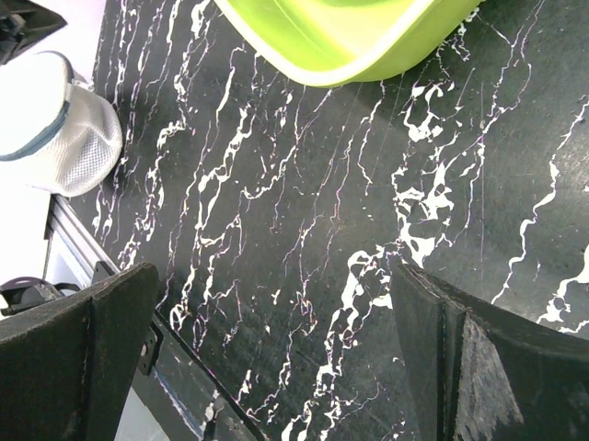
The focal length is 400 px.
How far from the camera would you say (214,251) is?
0.43 meters

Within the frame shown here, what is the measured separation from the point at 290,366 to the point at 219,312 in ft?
0.35

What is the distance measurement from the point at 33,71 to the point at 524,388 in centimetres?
60.2

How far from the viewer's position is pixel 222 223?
427mm

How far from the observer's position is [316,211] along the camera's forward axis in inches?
13.61

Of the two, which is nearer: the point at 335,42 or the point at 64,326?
the point at 64,326

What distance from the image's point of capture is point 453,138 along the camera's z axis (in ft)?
0.89

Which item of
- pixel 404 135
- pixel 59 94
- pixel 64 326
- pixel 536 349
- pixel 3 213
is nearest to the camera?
pixel 536 349

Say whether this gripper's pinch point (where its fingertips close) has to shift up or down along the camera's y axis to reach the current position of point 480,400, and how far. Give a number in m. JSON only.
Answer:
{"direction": "down", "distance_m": 0.018}

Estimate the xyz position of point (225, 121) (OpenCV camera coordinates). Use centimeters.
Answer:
(-7.3, -10.5, 42.5)

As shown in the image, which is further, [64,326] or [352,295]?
[352,295]

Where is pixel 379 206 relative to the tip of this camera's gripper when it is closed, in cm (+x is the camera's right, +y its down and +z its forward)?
(7.3, -3.0, 15.6)

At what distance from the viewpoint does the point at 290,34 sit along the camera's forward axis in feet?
1.03

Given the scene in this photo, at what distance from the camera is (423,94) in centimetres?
28.4

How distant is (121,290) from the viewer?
115 mm

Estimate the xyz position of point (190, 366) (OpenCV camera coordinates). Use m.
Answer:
(-0.122, 0.172, 0.467)

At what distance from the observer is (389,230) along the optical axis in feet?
0.98

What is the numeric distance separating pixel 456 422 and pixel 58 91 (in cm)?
54.1

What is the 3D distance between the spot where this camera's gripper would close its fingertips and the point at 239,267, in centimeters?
26.6

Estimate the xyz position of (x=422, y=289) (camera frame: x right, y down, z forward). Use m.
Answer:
(0.037, 0.020, 0.114)

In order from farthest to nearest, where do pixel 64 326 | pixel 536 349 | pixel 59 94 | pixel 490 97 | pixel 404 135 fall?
pixel 59 94 > pixel 404 135 > pixel 490 97 > pixel 64 326 > pixel 536 349

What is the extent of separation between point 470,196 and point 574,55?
96 mm

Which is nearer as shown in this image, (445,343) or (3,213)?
(445,343)

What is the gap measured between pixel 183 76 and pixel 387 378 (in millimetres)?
397

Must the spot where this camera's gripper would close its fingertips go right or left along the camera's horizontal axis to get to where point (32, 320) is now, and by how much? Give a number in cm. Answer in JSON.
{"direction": "left", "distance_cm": 5.1}

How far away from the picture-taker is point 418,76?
0.940ft

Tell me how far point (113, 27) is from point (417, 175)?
0.54 metres
